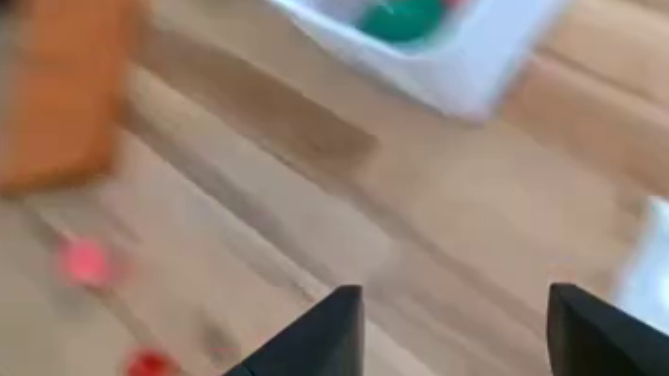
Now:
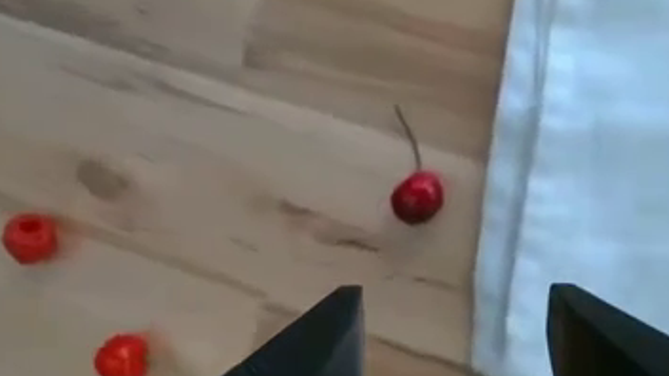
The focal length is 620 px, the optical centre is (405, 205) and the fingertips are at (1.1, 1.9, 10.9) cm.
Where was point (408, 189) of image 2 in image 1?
out of view
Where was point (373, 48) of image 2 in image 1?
[473, 315]
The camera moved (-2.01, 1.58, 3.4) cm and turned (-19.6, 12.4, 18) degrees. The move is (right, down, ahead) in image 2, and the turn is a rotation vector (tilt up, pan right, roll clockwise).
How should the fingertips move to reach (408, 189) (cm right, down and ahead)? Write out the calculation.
In image 1: out of view, so can't triangulate
Estimated depth ≈ 26.2 cm
Right of the camera = (x − centre x) × depth / focal length = (408 − 405) × 26.2 / 620 = 0.1 cm
Down from the camera = (y − centre y) × depth / focal length = (189 − 205) × 26.2 / 620 = -0.7 cm
From the fingertips = (right, down, depth) − fingertips = (0.1, -0.7, 26.2) − (1.1, 1.9, 10.9) = (-1.0, -2.6, 15.3) cm
Would closing now pinch that exact spot? no
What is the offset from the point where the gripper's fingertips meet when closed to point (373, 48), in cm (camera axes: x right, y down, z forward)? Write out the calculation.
In image 1: (473, 315)
Lens distortion: small
Without the rotation = (473, 315) rotated by (19.6, -12.4, -18) degrees = (336, 98)
Disparity in y = 98 − 48 = 50 px
Pixels from centre = 98 − 205 = -107 px
Depth = (focal length × move down − pixels from centre × move ahead) / disparity = (620 × 1.58 − (-107) × 3.4) / 50 = (979.6 − (-363.8)) / 50 = 1343.4 / 50 = 26.9 cm
Right of the camera = (x − centre x) × depth / focal length = (373 − 405) × 26.9 / 620 = -1.4 cm
Down from the camera = (y − centre y) × depth / focal length = (48 − 205) × 26.9 / 620 = -6.8 cm
From the fingertips = (right, down, depth) − fingertips = (-1.4, -6.8, 26.9) − (1.1, 1.9, 10.9) = (-2.5, -8.7, 16.0) cm
Would closing now pinch that exact spot? no
